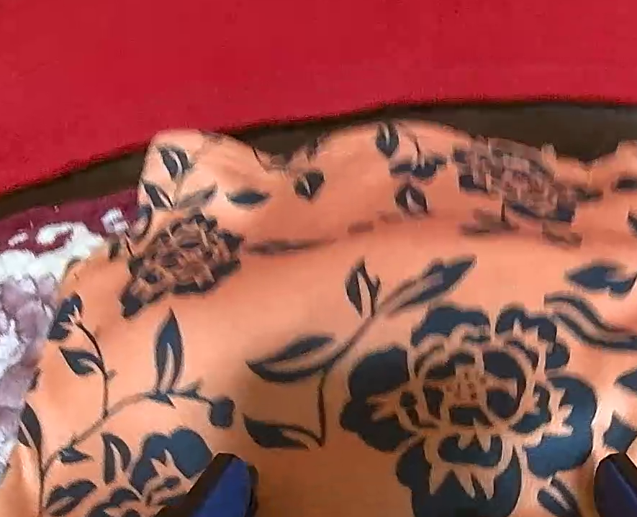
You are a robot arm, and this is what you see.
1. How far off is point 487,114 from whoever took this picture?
35.4 centimeters
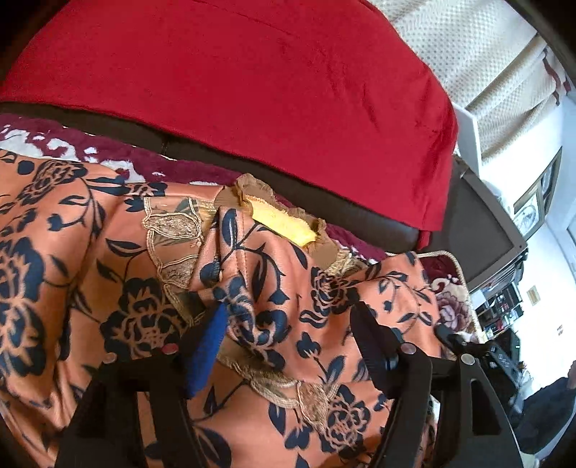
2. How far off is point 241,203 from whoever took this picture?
20.3 centimeters
